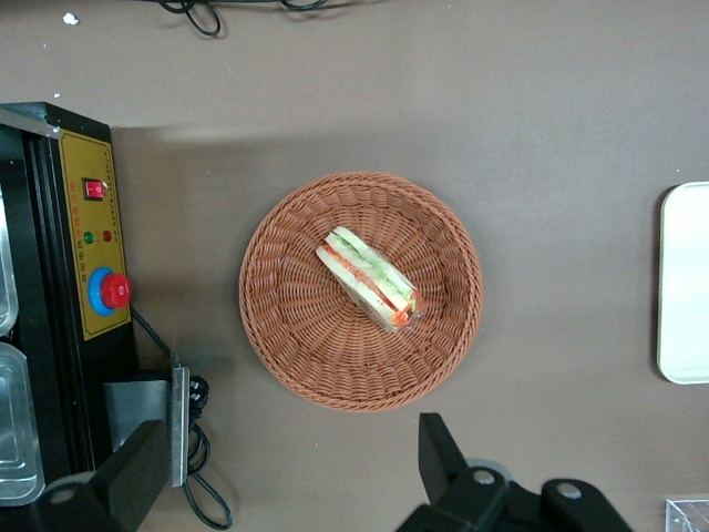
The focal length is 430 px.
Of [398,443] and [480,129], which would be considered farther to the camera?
[398,443]

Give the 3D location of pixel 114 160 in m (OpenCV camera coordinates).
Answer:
(-0.317, -0.145, 0.557)

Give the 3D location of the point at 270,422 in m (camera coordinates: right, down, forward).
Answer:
(-0.121, 0.211, 0.599)

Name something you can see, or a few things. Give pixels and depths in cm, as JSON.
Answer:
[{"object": "basket", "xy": [277, 321], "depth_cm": 55.7}, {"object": "sandwich", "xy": [371, 277], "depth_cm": 46.8}]

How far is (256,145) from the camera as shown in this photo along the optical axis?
0.552 metres

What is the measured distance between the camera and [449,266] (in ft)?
1.776

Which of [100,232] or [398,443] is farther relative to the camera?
[398,443]

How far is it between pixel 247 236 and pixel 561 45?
0.463m

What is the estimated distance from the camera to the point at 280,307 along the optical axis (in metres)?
0.561

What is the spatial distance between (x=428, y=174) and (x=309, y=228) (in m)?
0.167

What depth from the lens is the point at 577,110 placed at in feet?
1.768

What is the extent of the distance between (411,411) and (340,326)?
15.8 centimetres

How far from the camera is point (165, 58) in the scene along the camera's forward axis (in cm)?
54.1

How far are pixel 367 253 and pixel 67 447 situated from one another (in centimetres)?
38.4

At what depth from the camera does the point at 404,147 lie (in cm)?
54.9

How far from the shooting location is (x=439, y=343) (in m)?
0.547

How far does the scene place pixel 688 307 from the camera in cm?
56.4

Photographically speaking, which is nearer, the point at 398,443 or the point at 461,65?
the point at 461,65
